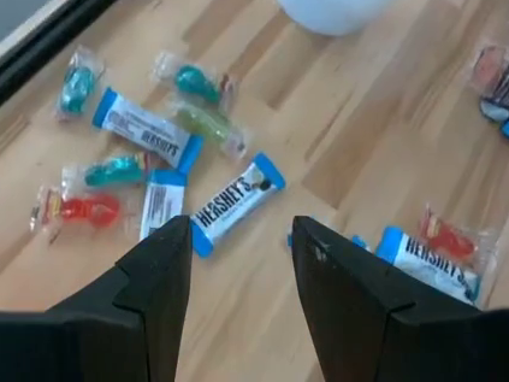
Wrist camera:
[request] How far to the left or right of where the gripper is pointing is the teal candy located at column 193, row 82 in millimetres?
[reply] left: 26 millimeters
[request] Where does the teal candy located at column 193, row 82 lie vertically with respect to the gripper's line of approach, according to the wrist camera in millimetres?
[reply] up: 9 millimeters
